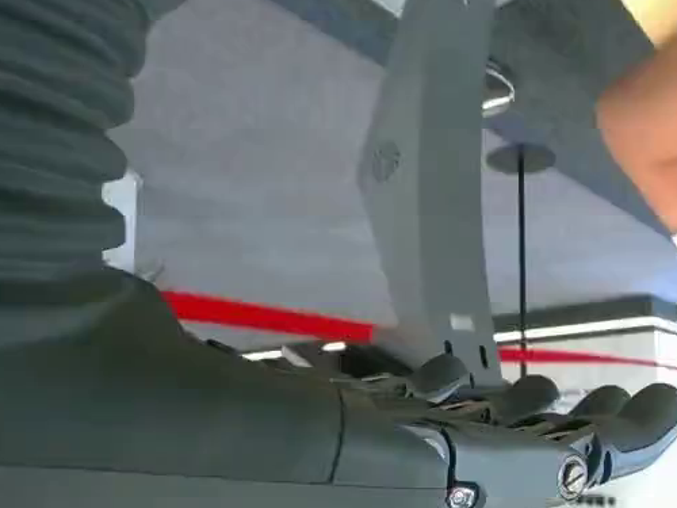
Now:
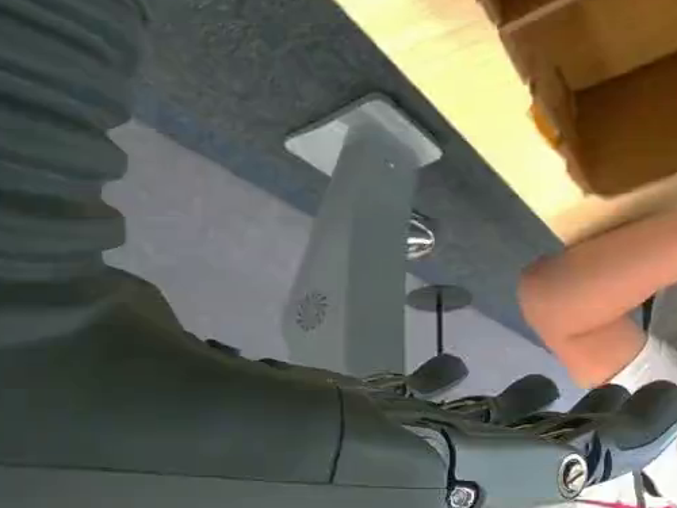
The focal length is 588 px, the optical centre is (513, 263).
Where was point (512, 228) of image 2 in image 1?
[598, 79]
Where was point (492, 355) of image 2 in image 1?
[575, 224]
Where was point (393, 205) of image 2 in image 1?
[468, 51]
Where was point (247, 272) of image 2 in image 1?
[328, 132]
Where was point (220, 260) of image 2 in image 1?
[301, 119]
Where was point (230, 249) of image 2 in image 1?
[310, 107]
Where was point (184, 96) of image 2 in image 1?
out of view
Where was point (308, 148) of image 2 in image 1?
out of view
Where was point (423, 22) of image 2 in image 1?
out of view
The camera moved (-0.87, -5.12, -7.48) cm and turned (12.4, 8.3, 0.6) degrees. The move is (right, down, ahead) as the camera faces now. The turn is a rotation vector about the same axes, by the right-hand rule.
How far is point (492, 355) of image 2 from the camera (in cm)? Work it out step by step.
Same point in image 1: (575, 224)
Lens distortion: small
Corrected for the turn = (575, 224) rotated by (-12.4, -8.3, -0.6) degrees = (490, 352)
Parallax in y = 352 - 355 = -3 px, too small to triangulate
Depth by eye ≈ 356.1 cm
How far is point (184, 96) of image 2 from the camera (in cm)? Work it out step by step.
Same point in image 1: out of view, so can't triangulate
Depth by eye ≈ 141.0 cm
